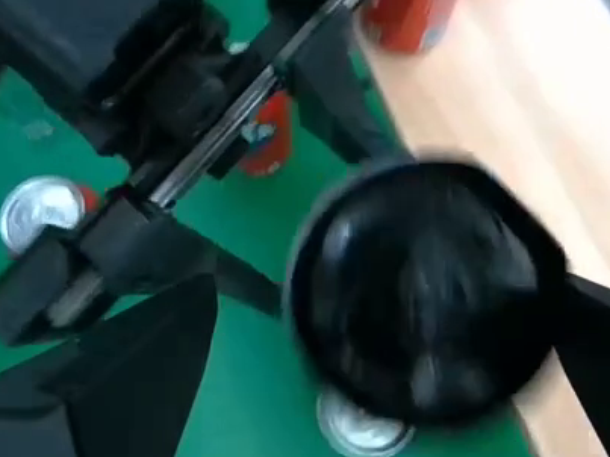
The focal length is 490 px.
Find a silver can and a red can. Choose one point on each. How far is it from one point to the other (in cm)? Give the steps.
Silver can: at (368, 438), depth ≈ 29.7 cm
Red can: at (409, 11), depth ≈ 31.9 cm
Difference across the image ≈ 27.0 cm
Depth difference = 31.9 − 29.7 = 2.2 cm
Distance = √(difference across the image² + depth difference²) = √(27.0² + 2.2²) = 27.1 cm
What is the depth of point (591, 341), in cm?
9.0
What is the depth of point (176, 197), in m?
0.170
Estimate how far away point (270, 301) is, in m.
0.176
